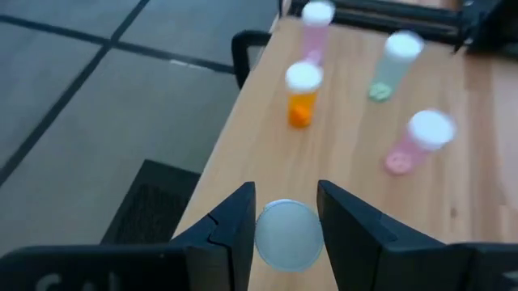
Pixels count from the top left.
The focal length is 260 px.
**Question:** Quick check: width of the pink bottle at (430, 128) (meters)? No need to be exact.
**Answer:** About 0.02 m.

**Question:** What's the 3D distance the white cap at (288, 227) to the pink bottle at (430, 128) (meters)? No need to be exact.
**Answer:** They're about 0.13 m apart.

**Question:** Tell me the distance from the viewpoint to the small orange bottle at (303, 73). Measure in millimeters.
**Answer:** Looks like 200 mm.

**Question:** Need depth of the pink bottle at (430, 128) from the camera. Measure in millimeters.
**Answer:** Estimated at 173 mm.

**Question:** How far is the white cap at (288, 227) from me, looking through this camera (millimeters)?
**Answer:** I'd estimate 99 mm.

